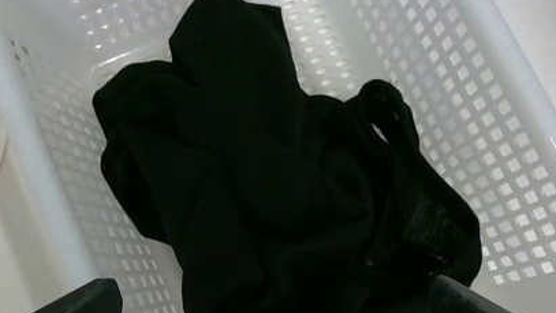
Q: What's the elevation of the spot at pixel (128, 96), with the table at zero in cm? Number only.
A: 5.0
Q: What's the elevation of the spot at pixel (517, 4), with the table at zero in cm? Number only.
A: 0.0
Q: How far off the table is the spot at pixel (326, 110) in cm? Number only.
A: 4.0
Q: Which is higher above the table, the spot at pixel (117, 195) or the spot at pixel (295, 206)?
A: spot at pixel (295, 206)
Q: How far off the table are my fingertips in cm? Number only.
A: 21.4
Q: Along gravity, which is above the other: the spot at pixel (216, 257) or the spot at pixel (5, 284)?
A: spot at pixel (216, 257)
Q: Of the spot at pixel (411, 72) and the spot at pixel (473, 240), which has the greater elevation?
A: spot at pixel (473, 240)
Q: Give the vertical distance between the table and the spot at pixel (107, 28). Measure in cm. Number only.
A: 2.9
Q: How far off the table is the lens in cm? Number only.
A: 36.4
